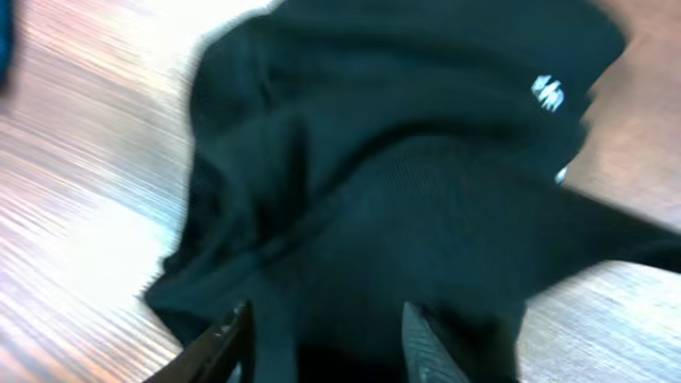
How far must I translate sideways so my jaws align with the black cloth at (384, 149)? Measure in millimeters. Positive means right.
22

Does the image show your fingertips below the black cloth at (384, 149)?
yes

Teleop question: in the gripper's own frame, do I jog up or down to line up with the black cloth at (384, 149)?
up

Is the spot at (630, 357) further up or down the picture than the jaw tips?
down

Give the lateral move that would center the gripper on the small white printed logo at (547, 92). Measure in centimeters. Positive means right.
8.5

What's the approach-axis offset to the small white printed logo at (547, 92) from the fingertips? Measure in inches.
2.9

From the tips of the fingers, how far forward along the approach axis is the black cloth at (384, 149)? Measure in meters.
0.082

